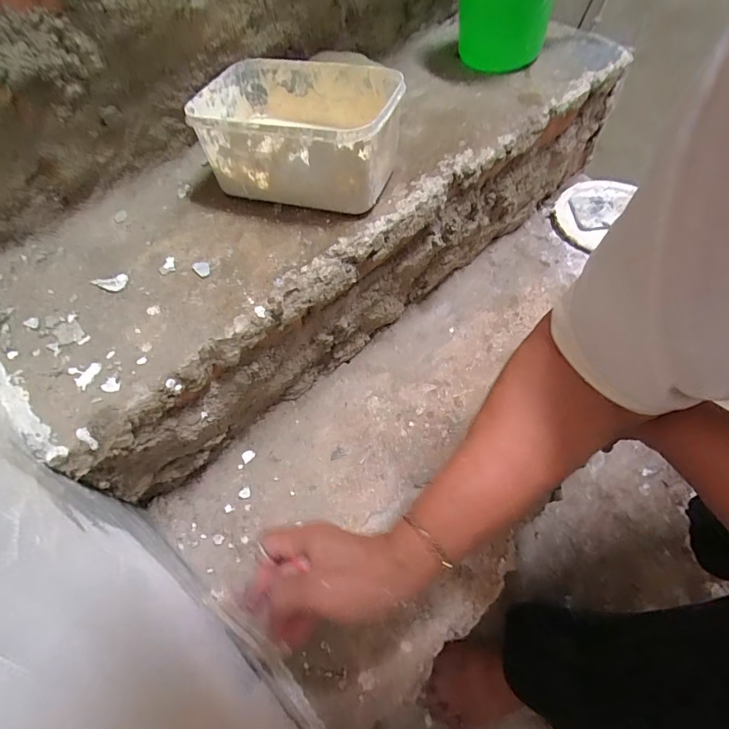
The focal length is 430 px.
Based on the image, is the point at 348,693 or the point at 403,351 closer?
the point at 348,693

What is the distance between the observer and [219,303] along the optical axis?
0.390 m

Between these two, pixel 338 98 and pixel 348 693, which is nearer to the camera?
pixel 348 693

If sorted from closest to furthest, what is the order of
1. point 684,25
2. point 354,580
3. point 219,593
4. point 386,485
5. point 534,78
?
point 354,580 < point 219,593 < point 386,485 < point 534,78 < point 684,25

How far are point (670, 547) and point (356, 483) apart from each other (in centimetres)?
49.6

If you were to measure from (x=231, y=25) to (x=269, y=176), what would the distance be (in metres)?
0.183

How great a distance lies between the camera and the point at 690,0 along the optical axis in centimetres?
122.9

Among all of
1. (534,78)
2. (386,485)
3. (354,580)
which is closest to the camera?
(354,580)

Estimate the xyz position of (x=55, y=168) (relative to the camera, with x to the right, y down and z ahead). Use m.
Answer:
(-0.307, -0.194, 0.430)

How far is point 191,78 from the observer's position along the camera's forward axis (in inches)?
18.24

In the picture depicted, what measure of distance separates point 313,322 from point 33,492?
283mm

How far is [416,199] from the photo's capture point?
0.465 meters

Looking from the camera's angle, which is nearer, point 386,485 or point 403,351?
point 386,485

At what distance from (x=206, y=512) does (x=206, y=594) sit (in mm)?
84

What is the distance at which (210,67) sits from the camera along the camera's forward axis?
1.539ft

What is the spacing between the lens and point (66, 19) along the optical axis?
36.1 centimetres

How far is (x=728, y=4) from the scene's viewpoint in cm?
126.4

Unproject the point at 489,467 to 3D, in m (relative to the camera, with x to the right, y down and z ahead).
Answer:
(0.088, 0.073, 0.308)

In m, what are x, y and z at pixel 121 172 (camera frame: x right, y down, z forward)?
(-0.266, -0.210, 0.475)

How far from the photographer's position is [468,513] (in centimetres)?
30.3

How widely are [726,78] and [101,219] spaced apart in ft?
1.683

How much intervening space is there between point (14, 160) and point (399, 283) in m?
0.406

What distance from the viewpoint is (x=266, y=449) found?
0.528 meters
